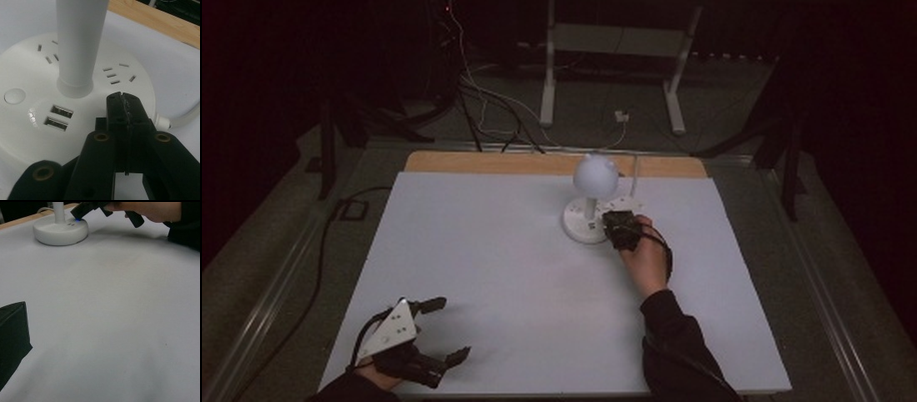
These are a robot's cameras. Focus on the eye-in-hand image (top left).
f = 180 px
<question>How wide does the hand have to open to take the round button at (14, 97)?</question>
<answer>Approx. 0.5 inches</answer>
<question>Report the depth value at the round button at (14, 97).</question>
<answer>Approx. 4.3 inches</answer>
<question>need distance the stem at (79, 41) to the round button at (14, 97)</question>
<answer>Approx. 2.2 inches</answer>
